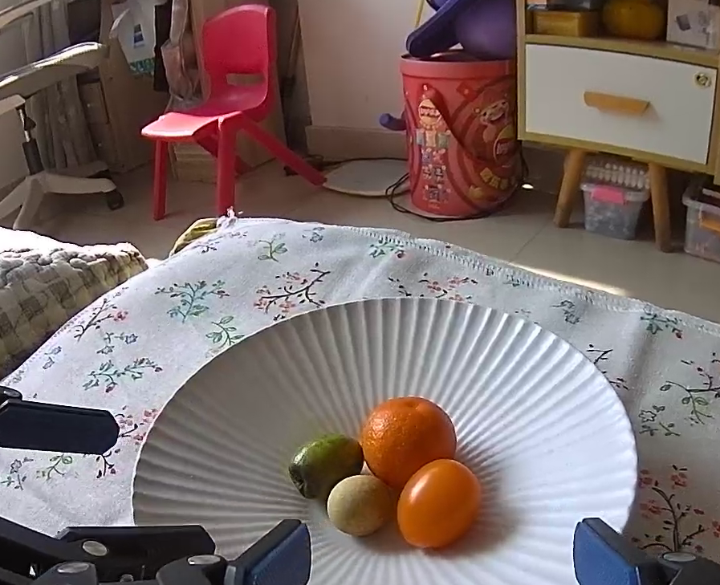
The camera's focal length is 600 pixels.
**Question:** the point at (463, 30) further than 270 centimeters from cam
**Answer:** No

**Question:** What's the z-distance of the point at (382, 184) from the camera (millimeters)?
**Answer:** 1471

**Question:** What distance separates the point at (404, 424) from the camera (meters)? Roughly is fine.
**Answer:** 0.24

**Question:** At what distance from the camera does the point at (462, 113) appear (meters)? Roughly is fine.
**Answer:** 1.19

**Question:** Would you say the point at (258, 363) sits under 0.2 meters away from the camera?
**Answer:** No

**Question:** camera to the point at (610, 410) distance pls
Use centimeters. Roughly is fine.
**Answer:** 23

